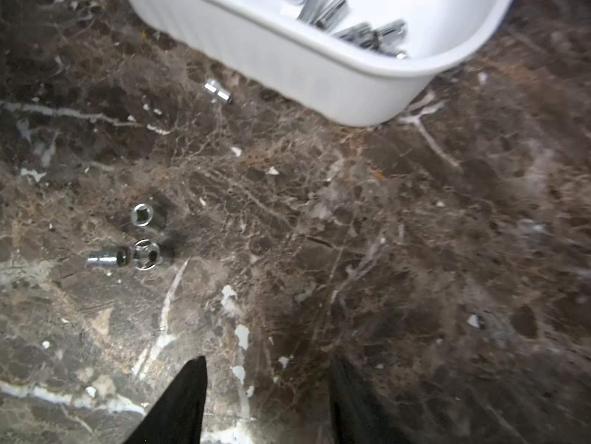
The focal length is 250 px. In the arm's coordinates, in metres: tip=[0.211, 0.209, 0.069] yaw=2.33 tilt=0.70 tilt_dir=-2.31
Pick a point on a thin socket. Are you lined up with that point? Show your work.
Thin socket: at (333, 12)
Where the gripper would land if it went straight down: (271, 338)
Offset right in the image ≈ 0.045 m
Offset up in the image ≈ 0.208 m
Image right, in the arm's axes = (cos(yaw), sin(yaw)) = (cos(2.33), sin(2.33)) = (-0.688, 0.725)
Image up, in the arm's axes = (-sin(yaw), cos(yaw)) = (-0.725, -0.688)
Move = offset right × image right + offset up × image up = 0.045 × (-0.688, 0.725) + 0.208 × (-0.725, -0.688) = (-0.182, -0.110) m
New position = tip + move = (0.211, 0.209) + (-0.182, -0.110) = (0.029, 0.099) m
Distance to move = √((-0.182)² + (-0.110)²) = 0.213 m
Lined up (within 0.02 m)? 0.213 ≥ 0.02, so no
